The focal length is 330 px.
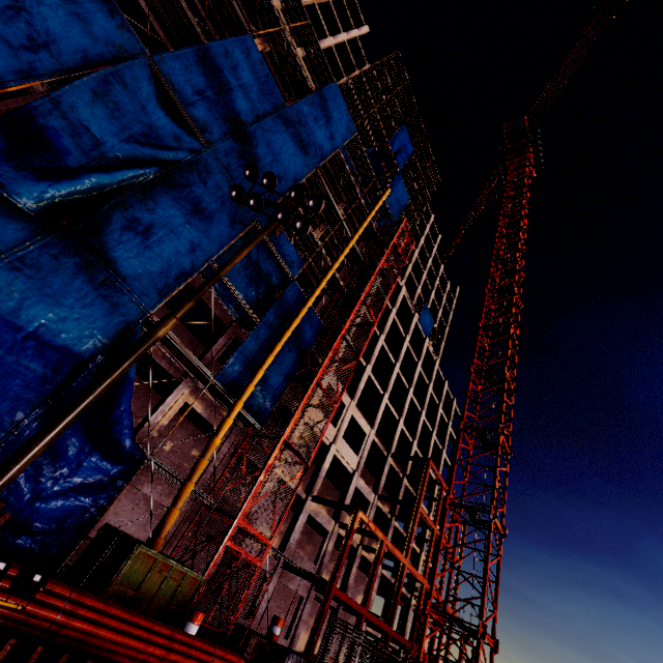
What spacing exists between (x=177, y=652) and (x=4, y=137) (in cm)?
1501

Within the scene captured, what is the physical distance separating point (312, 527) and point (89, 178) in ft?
91.5

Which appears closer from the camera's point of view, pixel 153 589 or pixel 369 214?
pixel 153 589

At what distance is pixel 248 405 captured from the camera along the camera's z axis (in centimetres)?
1684

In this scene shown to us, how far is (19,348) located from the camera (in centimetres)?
1028

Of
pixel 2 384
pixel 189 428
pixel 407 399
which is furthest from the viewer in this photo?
pixel 407 399

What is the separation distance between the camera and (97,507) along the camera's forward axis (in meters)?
11.5

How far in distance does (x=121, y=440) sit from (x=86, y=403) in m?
6.68

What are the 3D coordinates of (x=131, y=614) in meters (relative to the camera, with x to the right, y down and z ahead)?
(-4.25, 6.01, 7.03)

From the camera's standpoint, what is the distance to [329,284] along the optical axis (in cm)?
2511

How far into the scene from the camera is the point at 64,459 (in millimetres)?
10766

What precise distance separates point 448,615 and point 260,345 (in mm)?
15540

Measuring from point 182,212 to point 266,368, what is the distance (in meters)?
8.42

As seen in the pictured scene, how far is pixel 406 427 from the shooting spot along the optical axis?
1641 inches

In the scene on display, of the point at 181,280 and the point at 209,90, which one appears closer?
the point at 181,280

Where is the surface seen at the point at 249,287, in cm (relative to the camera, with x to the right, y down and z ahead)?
(-452, -242, 1820)

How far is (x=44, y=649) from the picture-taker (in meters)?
5.70

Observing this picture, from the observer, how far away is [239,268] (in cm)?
1783

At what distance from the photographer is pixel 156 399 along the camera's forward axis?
1903 centimetres

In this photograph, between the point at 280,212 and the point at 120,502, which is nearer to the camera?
the point at 280,212

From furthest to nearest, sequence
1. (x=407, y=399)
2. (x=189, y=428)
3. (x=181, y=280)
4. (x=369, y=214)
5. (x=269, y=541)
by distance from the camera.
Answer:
(x=407, y=399), (x=369, y=214), (x=189, y=428), (x=269, y=541), (x=181, y=280)

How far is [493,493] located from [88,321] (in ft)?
67.6

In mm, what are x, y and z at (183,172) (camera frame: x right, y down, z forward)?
(-6770, -7293, 15203)
